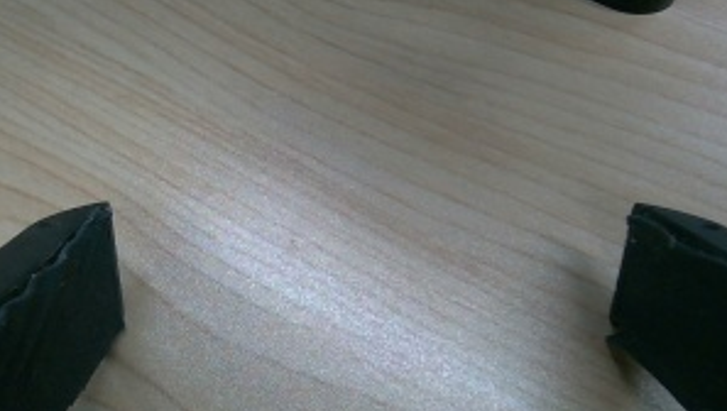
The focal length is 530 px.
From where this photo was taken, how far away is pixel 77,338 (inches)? Approximately 2.7 in.
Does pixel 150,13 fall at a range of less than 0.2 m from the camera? Yes.
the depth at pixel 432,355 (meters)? Approximately 0.096 m.
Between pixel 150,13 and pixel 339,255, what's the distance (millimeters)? Approximately 79 mm.
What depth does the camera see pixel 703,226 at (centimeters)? Approximately 7.8 cm.
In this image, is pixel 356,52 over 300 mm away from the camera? No.
